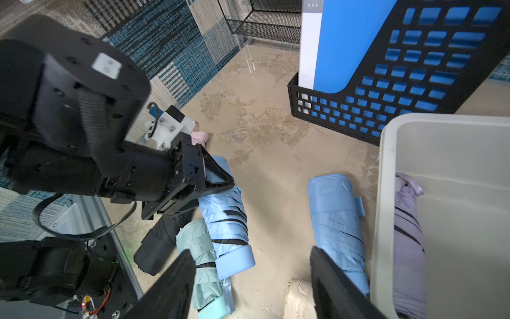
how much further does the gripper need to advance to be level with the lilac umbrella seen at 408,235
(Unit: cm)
It's 9.8 centimeters.
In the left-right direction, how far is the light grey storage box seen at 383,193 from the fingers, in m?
0.130 meters right or so.
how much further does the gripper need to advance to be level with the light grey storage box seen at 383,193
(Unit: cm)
Around 8.3 centimeters to go.
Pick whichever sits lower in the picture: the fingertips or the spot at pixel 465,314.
In the picture, the spot at pixel 465,314 appears lower than the fingertips.
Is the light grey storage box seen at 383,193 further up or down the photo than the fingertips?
In the photo, the light grey storage box seen at 383,193 appears further up.
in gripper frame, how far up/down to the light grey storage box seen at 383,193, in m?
The gripper's vertical error to the light grey storage box seen at 383,193, expressed in its own frame, is 0.021 meters down.
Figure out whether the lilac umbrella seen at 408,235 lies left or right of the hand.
Right for the lilac umbrella seen at 408,235.
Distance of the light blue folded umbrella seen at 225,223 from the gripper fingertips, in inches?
Close to 5.1 inches.
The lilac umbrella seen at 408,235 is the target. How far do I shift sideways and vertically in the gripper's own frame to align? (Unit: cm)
Aligning the claw with the lilac umbrella seen at 408,235 in the gripper's own frame takes 19.4 centimeters right and 9.2 centimeters down.
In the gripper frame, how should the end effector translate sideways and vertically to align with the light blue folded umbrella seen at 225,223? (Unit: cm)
Move the gripper 3.4 centimeters left and 7.5 centimeters down.
